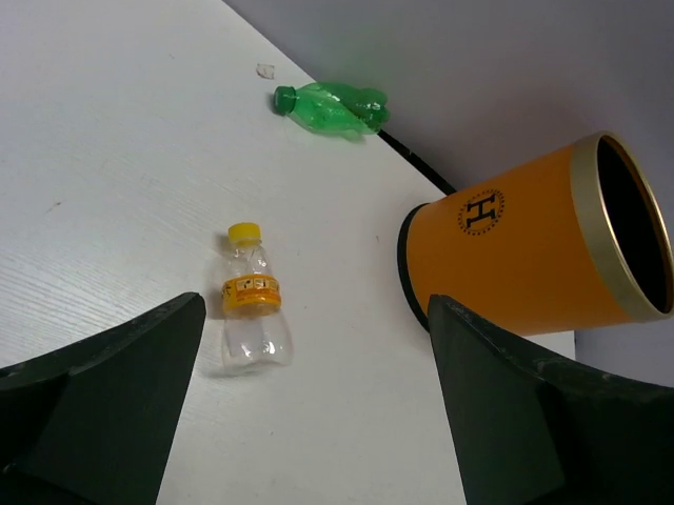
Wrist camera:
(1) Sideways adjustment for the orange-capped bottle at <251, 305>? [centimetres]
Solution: Left by 6.7 cm.
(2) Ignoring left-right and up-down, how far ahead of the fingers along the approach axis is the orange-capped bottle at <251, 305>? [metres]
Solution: Roughly 0.123 m.
